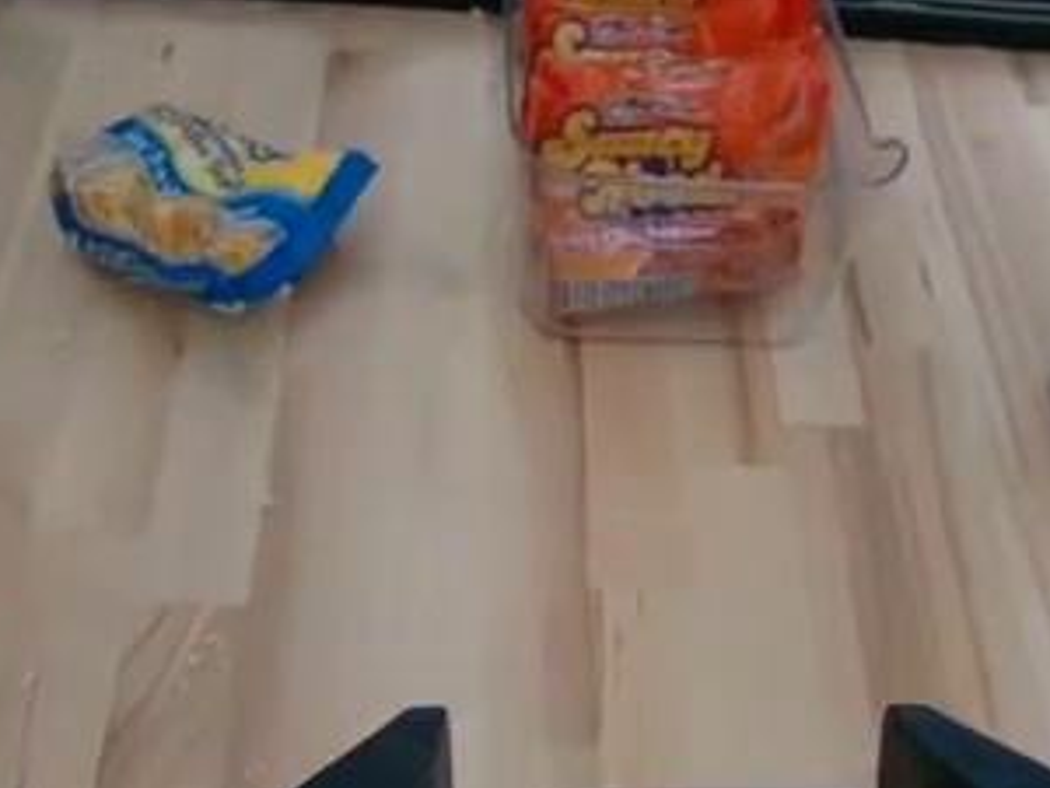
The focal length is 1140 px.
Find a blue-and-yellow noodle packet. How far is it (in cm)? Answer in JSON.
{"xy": [204, 211], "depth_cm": 52.2}
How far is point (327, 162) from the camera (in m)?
0.550
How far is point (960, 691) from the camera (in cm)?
47.4
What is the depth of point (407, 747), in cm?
9.4
